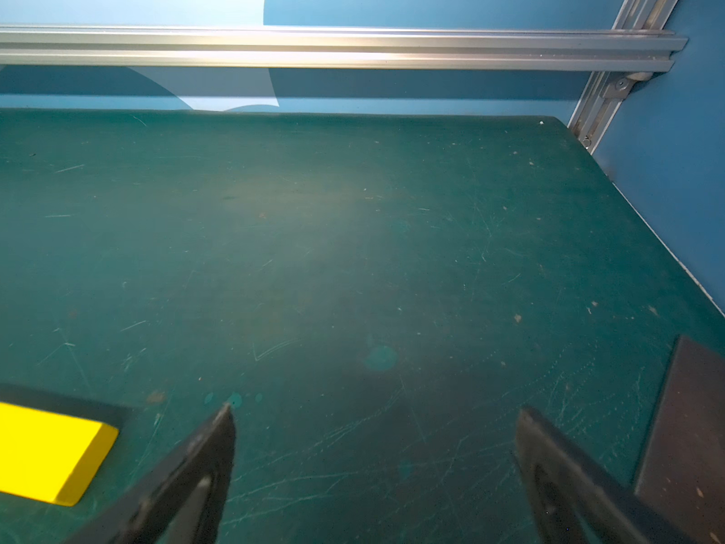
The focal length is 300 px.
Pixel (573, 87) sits 14.9 in from the camera.
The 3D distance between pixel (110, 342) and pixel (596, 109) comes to 21.6 in.
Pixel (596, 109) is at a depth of 14.9 in.
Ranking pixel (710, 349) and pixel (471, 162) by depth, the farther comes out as pixel (471, 162).
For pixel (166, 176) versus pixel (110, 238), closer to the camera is pixel (110, 238).
